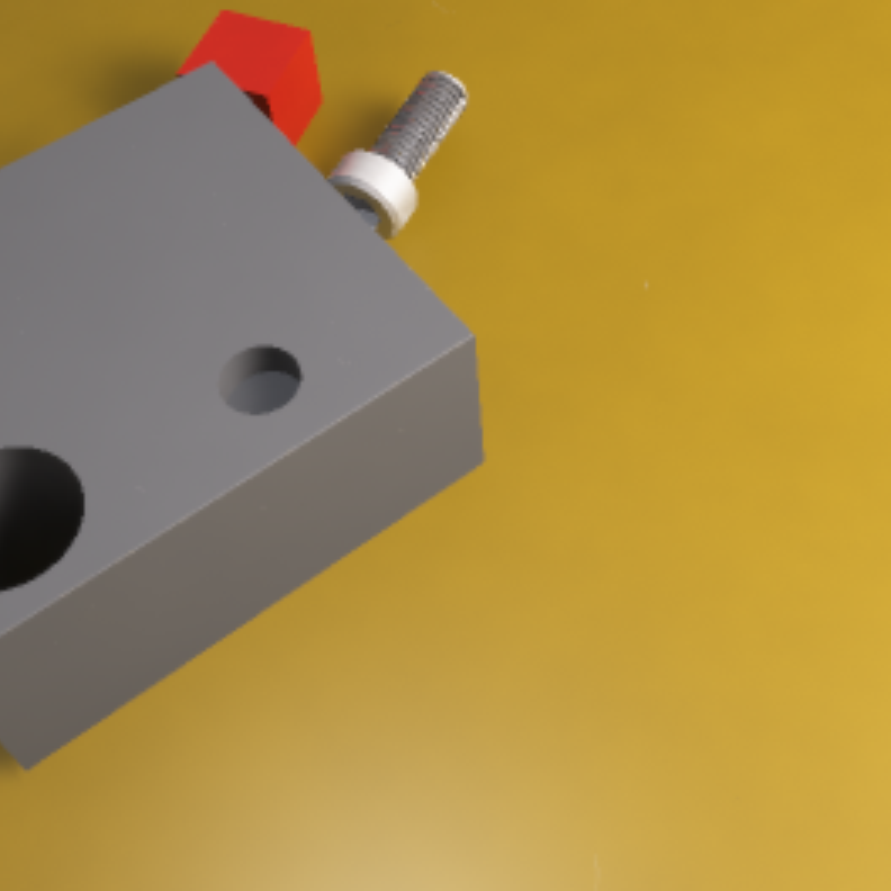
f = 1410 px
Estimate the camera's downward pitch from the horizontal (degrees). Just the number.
58
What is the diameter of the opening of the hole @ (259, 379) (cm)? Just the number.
2
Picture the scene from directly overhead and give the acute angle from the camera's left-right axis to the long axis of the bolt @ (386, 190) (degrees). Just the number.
63
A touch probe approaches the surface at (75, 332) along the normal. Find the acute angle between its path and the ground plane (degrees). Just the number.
90
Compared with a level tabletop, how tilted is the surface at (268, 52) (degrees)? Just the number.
1
